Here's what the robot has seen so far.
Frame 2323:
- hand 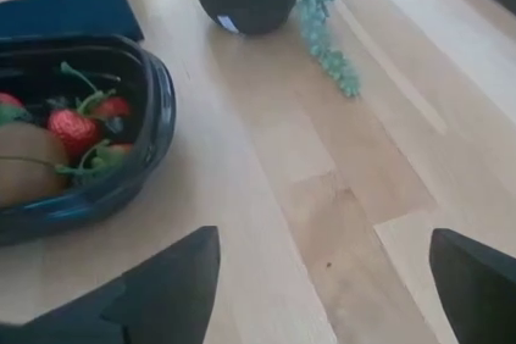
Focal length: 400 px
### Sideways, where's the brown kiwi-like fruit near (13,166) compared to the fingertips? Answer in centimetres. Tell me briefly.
Just about 15.7 centimeters left.

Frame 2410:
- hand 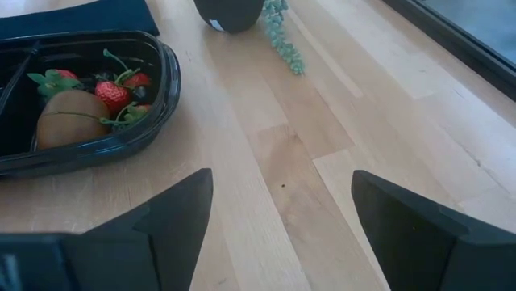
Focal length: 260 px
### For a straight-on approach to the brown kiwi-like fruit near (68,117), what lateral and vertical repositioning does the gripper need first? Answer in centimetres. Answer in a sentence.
Adjust 16.1 centimeters left and 0.3 centimeters up.

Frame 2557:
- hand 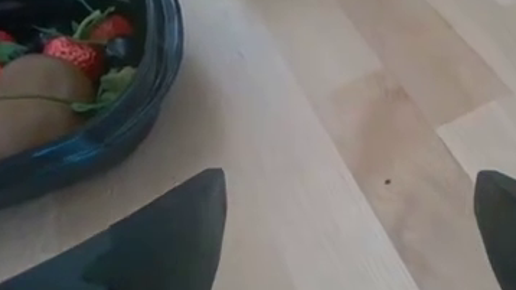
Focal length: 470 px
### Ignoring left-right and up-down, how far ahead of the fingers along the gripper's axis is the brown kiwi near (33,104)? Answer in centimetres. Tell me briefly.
Something like 11.5 centimeters.

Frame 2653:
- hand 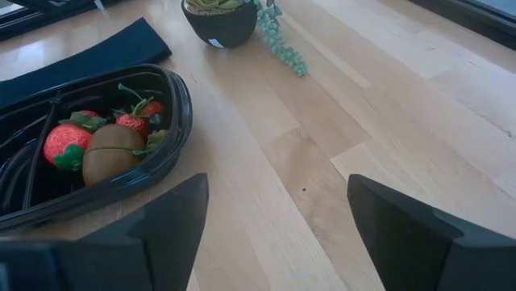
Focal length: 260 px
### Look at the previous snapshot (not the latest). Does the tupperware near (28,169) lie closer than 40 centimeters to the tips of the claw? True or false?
true

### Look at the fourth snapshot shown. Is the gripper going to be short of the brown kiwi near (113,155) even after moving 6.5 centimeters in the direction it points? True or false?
true

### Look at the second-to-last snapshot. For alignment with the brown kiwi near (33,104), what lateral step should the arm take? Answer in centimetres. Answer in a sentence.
That's 14.3 centimeters left.

